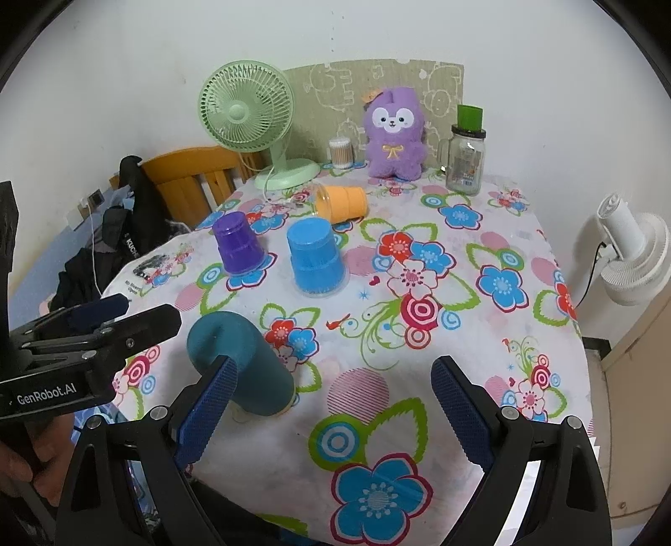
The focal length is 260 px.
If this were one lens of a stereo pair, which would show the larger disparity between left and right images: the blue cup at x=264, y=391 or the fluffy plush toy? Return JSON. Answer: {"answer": "the blue cup"}
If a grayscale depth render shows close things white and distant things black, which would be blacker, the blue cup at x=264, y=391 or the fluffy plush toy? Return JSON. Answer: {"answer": "the fluffy plush toy"}
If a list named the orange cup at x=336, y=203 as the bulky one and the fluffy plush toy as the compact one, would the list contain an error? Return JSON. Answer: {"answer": "yes"}
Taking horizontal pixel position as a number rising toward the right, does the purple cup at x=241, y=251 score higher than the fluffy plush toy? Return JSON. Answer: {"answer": "no"}
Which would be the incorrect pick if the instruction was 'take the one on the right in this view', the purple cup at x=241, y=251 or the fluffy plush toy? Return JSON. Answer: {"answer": "the purple cup"}
